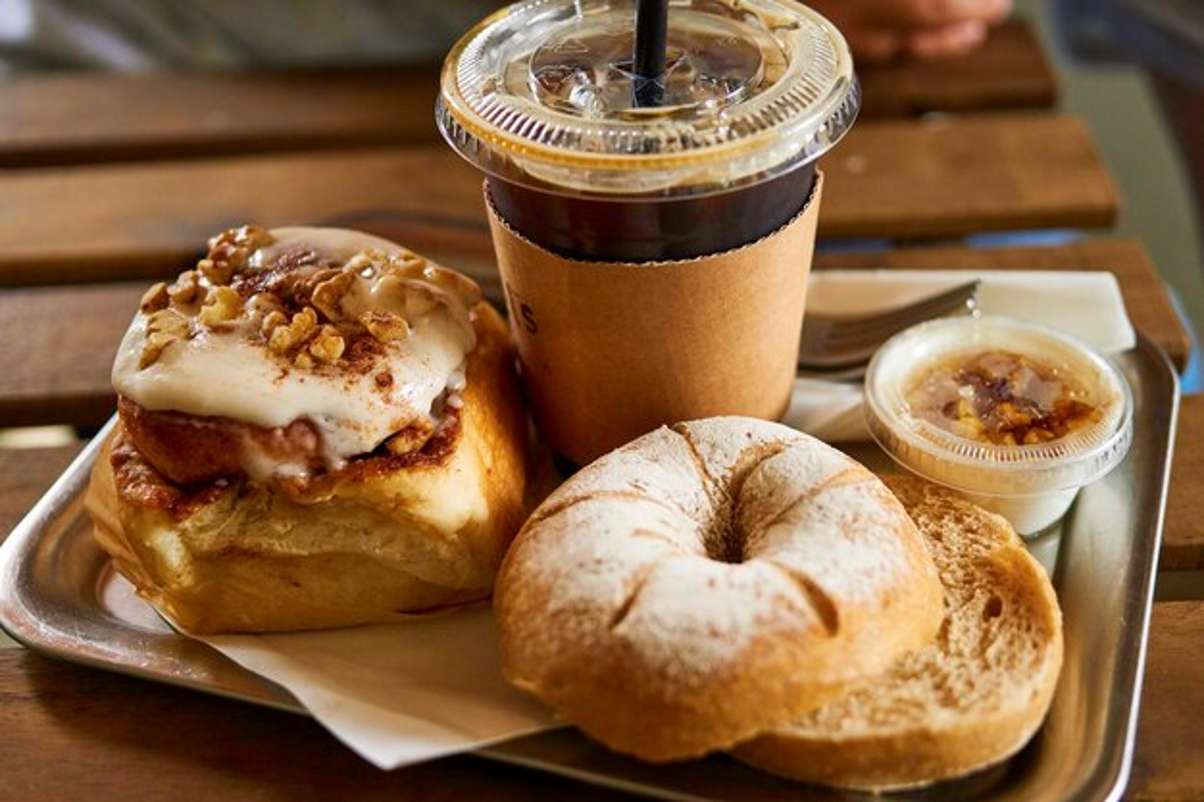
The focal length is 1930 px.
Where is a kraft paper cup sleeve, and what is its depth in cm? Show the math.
Position in the image: (656, 335)
Opposite edges: (522, 354), (802, 308)
Span in the image = sqrt((802 - 522)**2 + (354 - 308)**2) = 284 px
Physical span ~ 7.2 cm
Depth = focal length * physical span / span in the image = 1930 * 7.2 / 284 = 48.9 cm
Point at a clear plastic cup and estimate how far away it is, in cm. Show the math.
Position in the image: (989, 389)
Opposite edges: (866, 375), (1128, 449)
Span in the image = sqrt((1128 - 866)**2 + (449 - 375)**2) = 272 px
Physical span ~ 7.1 cm
Depth = focal length * physical span / span in the image = 1930 * 7.1 / 272 = 50.4 cm
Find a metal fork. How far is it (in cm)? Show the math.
Position in the image: (868, 333)
Opposite edges: (799, 360), (978, 289)
Span in the image = sqrt((978 - 799)**2 + (360 - 289)**2) = 193 px
Physical span ~ 5.7 cm
Depth = focal length * physical span / span in the image = 1930 * 5.7 / 193 = 57.0 cm
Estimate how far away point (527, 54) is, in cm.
49.1
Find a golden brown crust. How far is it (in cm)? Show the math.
Position in the image: (710, 587)
Opposite edges: (499, 629), (922, 545)
Span in the image = sqrt((922 - 499)**2 + (629 - 545)**2) = 431 px
Physical span ~ 9.6 cm
Depth = focal length * physical span / span in the image = 1930 * 9.6 / 431 = 43.0 cm
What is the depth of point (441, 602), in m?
0.48
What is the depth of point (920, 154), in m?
0.69
